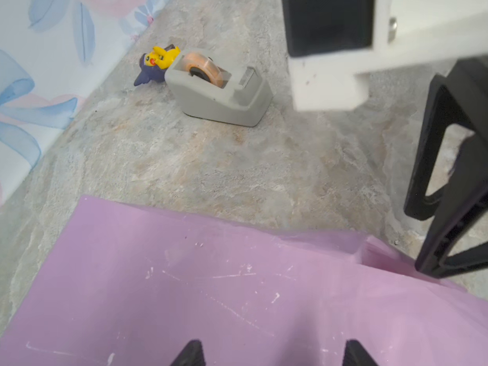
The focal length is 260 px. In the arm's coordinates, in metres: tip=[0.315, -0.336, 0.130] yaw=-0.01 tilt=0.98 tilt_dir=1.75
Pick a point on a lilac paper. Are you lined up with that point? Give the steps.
Lilac paper: pixel (150, 278)
Where the gripper would land, going straight down: (295, 354)
Error right in the picture ≈ -0.090 m
Error up in the picture ≈ 0.039 m
Picture right, in the arm's axes = (cos(yaw), sin(yaw)) = (cos(-0.01), sin(-0.01)) = (1.000, -0.010)
Picture up, in the arm's axes = (-sin(yaw), cos(yaw)) = (0.010, 1.000)
Move = error right * picture right + error up * picture up = -0.090 * (1.000, -0.010) + 0.039 * (0.010, 1.000) = (-0.090, 0.040) m
Goal = tip + move = (0.315, -0.336) + (-0.090, 0.040) = (0.225, -0.296) m
Length of the move = sqrt((-0.090)^2 + 0.040^2) = 0.098 m
Lined up (within 0.02 m)? 0.098 >= 0.02, so no
